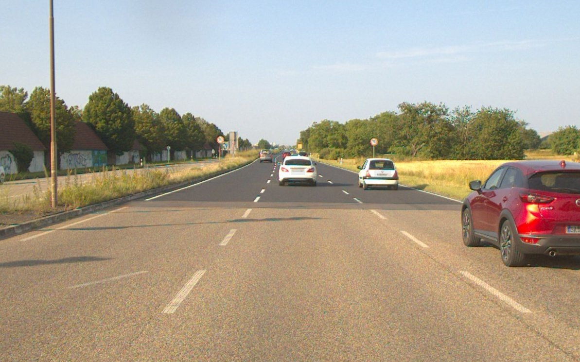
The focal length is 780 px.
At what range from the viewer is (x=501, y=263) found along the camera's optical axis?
38.1 ft

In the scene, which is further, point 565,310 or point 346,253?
point 346,253

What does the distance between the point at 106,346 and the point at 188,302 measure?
1.95m

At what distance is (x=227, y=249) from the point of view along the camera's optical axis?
13039mm

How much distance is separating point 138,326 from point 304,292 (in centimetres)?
240

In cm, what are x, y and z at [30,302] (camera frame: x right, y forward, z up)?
(-272, 831, -122)

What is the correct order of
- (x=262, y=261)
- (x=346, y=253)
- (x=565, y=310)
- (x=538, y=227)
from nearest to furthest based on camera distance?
(x=565, y=310)
(x=538, y=227)
(x=262, y=261)
(x=346, y=253)

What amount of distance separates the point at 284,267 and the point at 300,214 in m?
9.72

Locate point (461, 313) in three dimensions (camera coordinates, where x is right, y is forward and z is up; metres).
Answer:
(1.71, 7.87, -1.26)

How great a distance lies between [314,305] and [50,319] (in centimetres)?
262

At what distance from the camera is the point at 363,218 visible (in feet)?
64.6

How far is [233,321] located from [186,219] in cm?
1153

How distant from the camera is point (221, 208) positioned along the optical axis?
22372 millimetres

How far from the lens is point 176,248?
13.2 metres

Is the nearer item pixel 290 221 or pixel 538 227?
pixel 538 227

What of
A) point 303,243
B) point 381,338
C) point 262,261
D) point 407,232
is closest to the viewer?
point 381,338

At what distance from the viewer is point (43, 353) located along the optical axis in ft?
20.3

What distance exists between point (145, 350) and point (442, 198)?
2344 cm

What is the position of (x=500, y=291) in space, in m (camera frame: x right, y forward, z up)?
(2.49, 9.26, -1.24)

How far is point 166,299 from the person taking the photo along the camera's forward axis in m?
8.59

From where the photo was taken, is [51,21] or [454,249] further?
[51,21]

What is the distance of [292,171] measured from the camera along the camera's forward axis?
37564mm

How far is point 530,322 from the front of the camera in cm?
744
